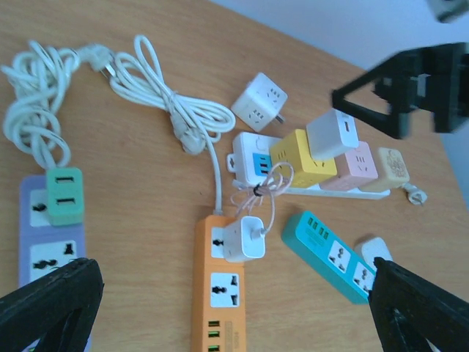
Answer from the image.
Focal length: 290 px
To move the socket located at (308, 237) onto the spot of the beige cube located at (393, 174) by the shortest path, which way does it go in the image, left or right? right
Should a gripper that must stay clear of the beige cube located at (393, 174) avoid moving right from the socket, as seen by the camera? yes
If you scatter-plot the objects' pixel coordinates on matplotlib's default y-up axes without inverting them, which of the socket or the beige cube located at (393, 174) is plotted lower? the beige cube
